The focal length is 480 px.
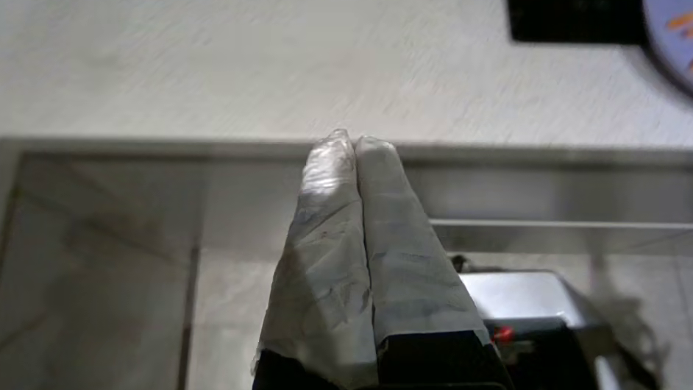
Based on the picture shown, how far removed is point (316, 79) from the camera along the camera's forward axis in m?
0.43

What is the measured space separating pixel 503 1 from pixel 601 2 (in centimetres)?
9.1

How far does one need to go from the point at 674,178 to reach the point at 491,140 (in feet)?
0.60

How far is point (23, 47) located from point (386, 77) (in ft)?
1.14

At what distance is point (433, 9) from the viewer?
18.07 inches

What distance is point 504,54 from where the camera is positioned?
449 mm

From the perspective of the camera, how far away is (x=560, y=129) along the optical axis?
430 mm

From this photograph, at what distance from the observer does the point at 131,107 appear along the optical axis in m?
0.41

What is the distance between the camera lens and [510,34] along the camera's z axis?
45.4 centimetres

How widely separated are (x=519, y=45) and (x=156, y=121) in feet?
1.11

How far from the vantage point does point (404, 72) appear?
1.439 ft

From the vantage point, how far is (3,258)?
416 millimetres

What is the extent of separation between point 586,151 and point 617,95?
6.3cm

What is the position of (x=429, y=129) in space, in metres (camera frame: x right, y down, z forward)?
(0.071, -0.057, 0.424)

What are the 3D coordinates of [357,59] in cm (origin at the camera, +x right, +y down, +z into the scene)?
(1.0, -12.6, 44.0)

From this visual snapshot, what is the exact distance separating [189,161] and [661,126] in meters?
0.43

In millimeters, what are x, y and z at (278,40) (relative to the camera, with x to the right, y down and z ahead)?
(-64, -146, 442)

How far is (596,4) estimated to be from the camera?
46.4 centimetres
